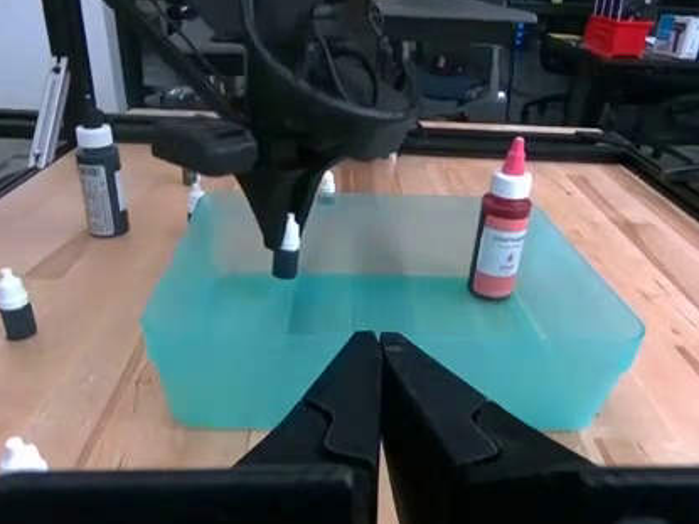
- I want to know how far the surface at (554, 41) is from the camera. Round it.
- About 267 cm.
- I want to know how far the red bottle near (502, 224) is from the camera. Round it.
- About 39 cm.
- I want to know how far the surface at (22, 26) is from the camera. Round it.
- About 293 cm.
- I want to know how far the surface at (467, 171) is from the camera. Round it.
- About 69 cm.
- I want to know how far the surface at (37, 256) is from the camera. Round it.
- About 45 cm.
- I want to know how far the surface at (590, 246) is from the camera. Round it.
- About 51 cm.
